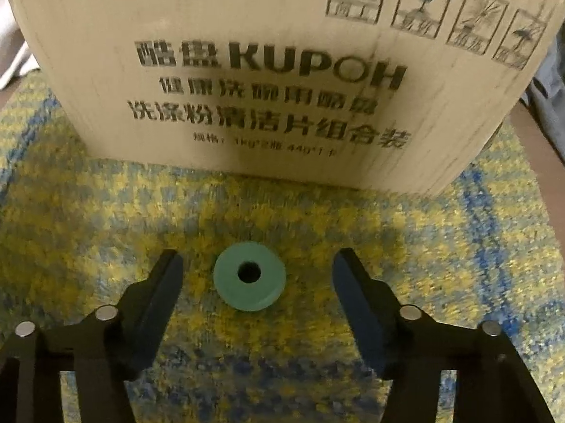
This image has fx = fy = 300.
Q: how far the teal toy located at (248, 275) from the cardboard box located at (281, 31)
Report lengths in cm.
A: Roughly 11.0 centimetres.
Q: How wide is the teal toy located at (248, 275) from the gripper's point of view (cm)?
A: Roughly 3.4 centimetres.
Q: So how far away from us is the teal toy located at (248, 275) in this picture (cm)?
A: Roughly 14.1 centimetres.
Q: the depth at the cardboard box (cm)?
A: Roughly 9.1 centimetres.
